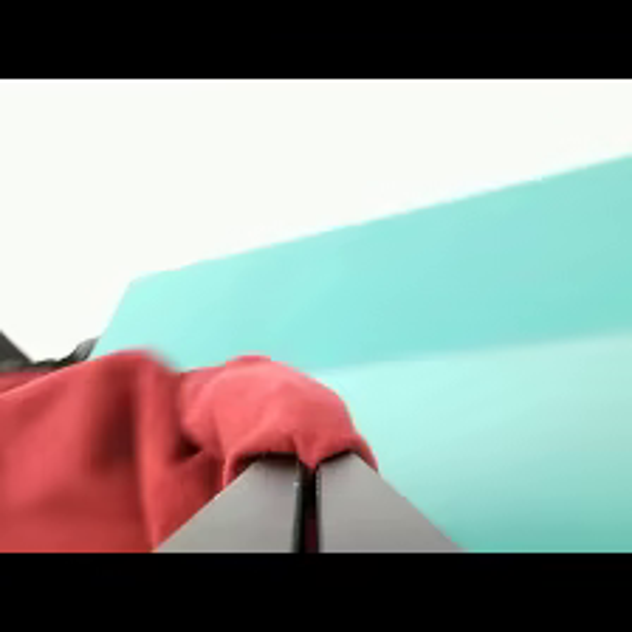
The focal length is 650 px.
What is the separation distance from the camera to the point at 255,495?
0.418 feet

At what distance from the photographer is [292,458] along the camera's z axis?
150mm

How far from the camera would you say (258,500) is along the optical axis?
0.124m

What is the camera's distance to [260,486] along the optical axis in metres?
0.132
